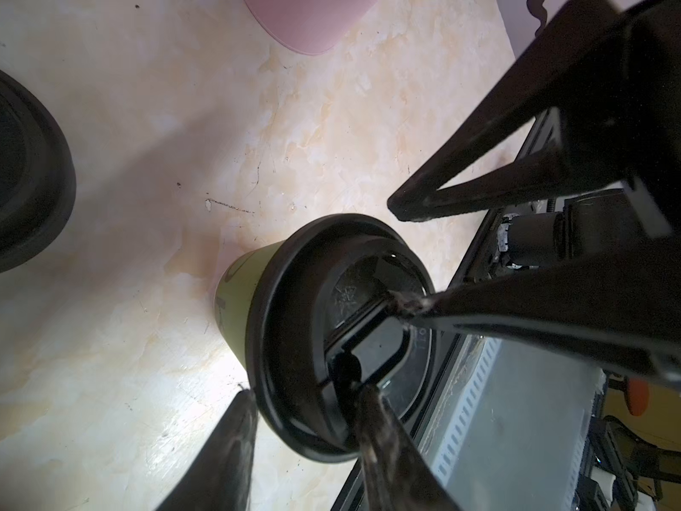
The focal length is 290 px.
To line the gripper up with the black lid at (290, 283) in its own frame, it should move 0.4 cm left and 3.3 cm up.
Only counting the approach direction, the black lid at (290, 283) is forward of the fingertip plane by 1.9 cm.
